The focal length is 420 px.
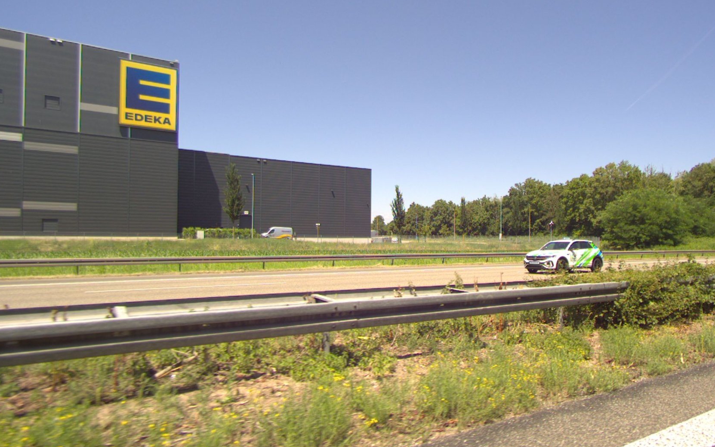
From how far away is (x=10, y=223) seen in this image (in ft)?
201

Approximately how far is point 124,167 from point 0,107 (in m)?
16.3

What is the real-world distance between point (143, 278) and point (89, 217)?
193 feet

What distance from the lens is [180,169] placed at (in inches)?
3022

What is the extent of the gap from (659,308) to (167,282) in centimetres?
1384

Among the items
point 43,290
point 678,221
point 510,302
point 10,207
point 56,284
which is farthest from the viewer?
point 678,221

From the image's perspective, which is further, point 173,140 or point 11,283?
point 173,140

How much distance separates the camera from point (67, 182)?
64406 millimetres

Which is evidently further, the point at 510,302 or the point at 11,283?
the point at 11,283

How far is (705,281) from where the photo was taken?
26.4ft

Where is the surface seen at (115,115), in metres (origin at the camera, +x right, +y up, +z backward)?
(-37.14, 15.85, -67.28)

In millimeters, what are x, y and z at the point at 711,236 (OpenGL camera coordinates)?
(56689, -1966, -65000)

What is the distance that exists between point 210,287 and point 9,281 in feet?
25.2

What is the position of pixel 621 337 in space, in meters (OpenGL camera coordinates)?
(3.55, -1.47, -5.49)

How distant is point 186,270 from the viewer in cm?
1997

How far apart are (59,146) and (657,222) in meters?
92.1

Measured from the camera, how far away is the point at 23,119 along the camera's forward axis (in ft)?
205

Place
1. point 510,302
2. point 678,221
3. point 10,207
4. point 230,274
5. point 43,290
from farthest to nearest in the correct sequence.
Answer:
point 678,221, point 10,207, point 230,274, point 43,290, point 510,302

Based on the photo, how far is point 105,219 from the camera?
6648cm

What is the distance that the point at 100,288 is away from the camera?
12369 mm

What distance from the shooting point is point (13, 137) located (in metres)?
61.8

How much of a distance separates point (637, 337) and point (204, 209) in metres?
79.8
